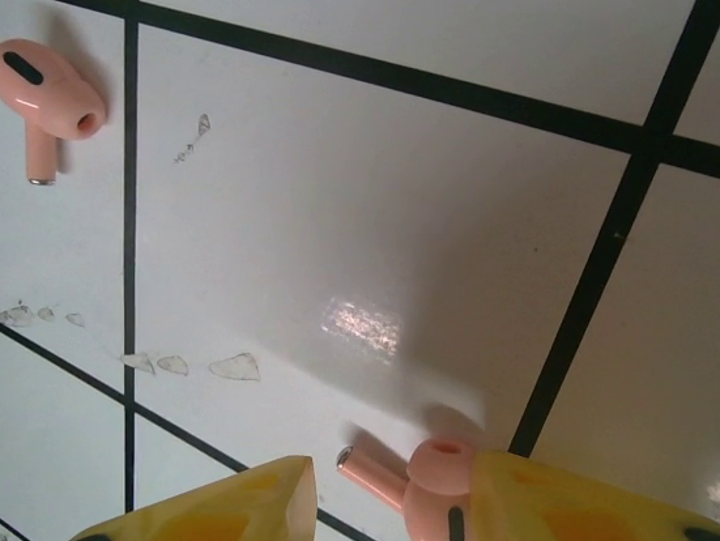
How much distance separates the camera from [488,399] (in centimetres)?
9.4

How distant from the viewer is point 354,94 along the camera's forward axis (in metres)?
0.090

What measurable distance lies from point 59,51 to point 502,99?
0.328 ft

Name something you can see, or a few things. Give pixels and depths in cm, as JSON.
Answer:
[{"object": "earbud", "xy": [431, 501], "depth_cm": 9.6}]

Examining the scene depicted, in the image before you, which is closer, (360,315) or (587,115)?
(587,115)

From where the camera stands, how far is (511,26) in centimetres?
7.5

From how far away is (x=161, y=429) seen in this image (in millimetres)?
143

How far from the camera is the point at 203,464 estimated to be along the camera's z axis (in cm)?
13.9

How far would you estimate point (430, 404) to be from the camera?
10.0 centimetres

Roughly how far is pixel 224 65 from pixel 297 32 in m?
0.017

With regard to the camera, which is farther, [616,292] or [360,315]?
[360,315]

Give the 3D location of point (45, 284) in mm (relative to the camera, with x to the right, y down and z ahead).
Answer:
(-89, 4, 148)

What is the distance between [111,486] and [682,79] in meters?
0.183

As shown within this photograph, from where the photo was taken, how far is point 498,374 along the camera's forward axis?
92 mm

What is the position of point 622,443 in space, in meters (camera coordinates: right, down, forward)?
(0.045, 0.029, 0.085)

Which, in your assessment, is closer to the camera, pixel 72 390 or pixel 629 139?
pixel 629 139

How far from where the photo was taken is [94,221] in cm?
13.0

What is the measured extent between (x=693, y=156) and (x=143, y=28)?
0.335 feet
